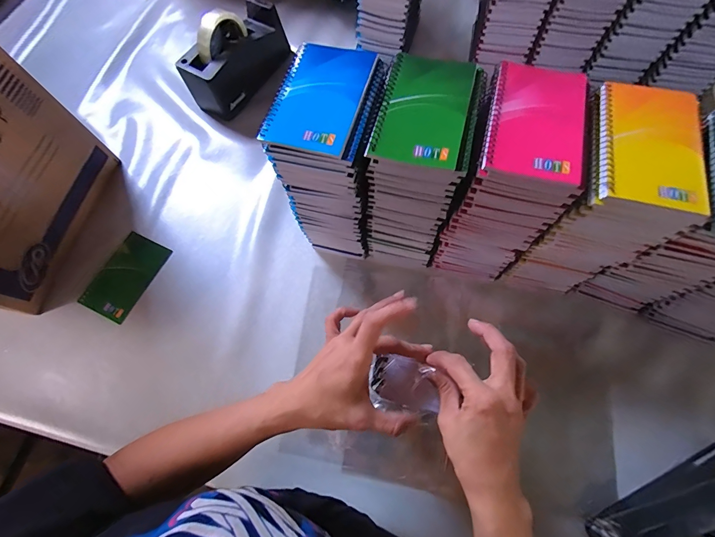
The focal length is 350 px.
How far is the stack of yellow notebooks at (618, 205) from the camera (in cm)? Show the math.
Endpoints: (673, 90), (570, 289)
Actual size ≈ 26.3 cm
Apparent size = √((673 - 570)² + (289 - 90)²) = 224 px
Distance from the camera = focal length · actual size / apparent size = 350 · 26.3 / 224 = 41.1 cm
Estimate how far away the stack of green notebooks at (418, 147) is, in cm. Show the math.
Endpoints: (437, 59), (396, 257)
Actual size ≈ 25.2 cm
Apparent size = √((437 - 396)² + (257 - 59)²) = 202 px
Distance from the camera = focal length · actual size / apparent size = 350 · 25.2 / 202 = 43.7 cm
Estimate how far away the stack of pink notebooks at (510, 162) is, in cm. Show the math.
Endpoints: (559, 71), (489, 278)
Actual size ≈ 26.2 cm
Apparent size = √((559 - 489)² + (278 - 71)²) = 219 px
Distance from the camera = focal length · actual size / apparent size = 350 · 26.2 / 219 = 41.9 cm
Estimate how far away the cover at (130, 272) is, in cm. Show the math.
Endpoints: (151, 240), (98, 313)
Actual size ≈ 13.8 cm
Apparent size = √((151 - 98)² + (313 - 240)²) = 90 px
Distance from the camera = focal length · actual size / apparent size = 350 · 13.8 / 90 = 53.7 cm
